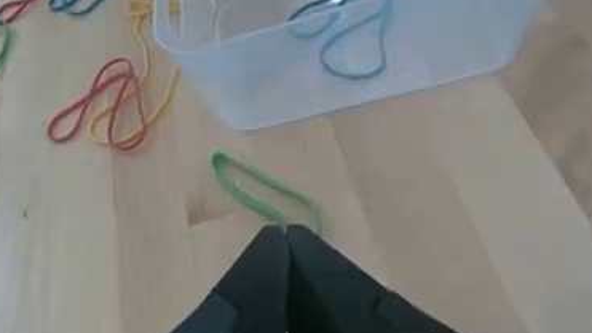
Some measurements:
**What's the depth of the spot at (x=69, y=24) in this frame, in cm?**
Estimated at 41.2 centimeters.

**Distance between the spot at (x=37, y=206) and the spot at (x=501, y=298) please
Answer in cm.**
I'd say 27.2 centimeters.

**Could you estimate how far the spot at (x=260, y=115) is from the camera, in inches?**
Its depth is about 12.0 inches.

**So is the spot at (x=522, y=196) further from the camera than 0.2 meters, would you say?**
Yes

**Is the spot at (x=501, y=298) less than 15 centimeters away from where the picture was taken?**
No

